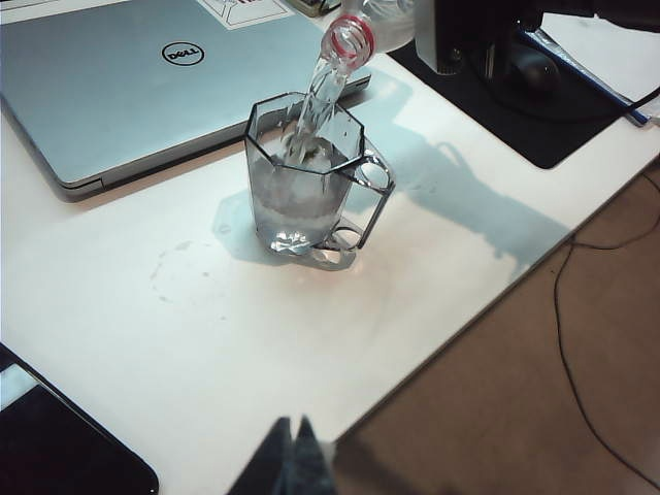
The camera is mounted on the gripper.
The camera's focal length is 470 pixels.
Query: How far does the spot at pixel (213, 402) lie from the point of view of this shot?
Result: 29.7 cm
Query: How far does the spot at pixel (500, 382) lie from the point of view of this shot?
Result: 115.9 cm
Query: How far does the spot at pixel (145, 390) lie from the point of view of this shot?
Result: 29.4 cm
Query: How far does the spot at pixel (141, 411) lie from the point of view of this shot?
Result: 28.6 cm
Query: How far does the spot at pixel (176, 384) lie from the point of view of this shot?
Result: 29.9 cm
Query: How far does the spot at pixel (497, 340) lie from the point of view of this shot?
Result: 122.8 cm
